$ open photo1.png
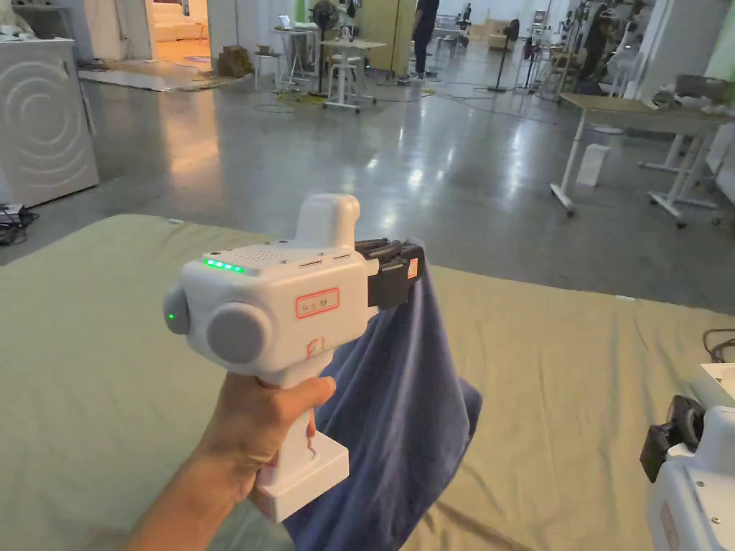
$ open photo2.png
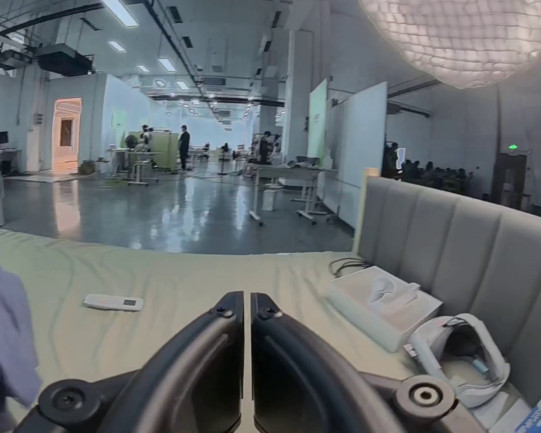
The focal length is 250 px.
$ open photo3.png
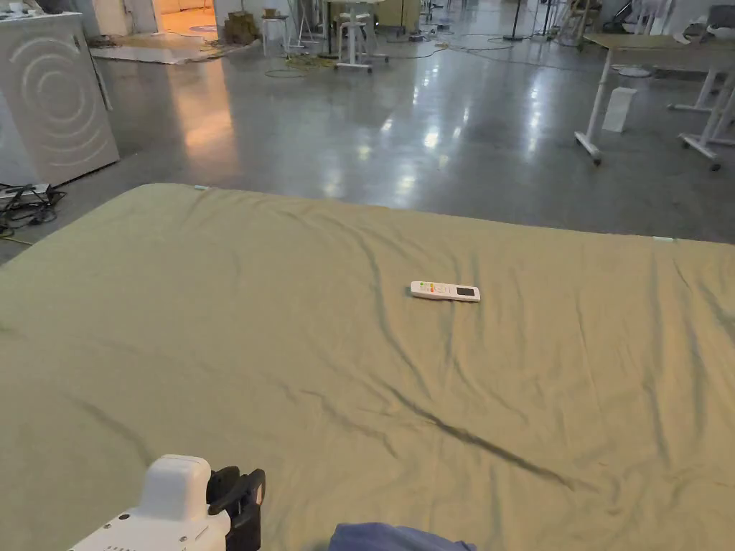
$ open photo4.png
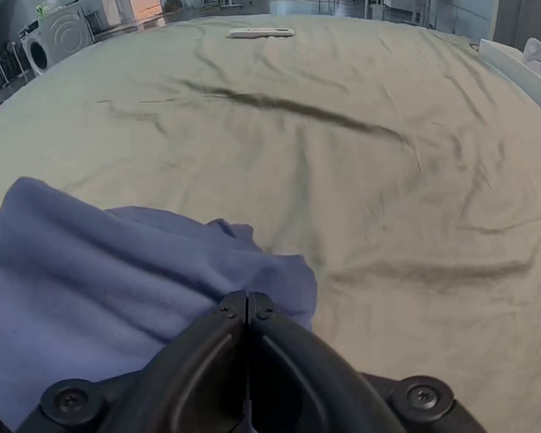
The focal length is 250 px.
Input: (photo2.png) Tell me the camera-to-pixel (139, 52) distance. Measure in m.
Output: Roughly 5.63 meters.
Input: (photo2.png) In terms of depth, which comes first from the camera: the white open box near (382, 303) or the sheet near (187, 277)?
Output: The white open box.
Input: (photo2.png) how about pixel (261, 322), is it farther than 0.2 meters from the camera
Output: No.
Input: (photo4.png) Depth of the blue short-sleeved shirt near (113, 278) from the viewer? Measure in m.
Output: Roughly 0.10 meters.
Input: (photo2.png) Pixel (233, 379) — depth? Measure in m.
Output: Roughly 0.08 meters.
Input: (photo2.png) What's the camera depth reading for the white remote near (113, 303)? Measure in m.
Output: Roughly 0.57 meters.
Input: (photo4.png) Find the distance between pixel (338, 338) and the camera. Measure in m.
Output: Roughly 0.12 meters.
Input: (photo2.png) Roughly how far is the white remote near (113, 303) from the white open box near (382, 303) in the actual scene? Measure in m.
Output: Roughly 0.71 meters.
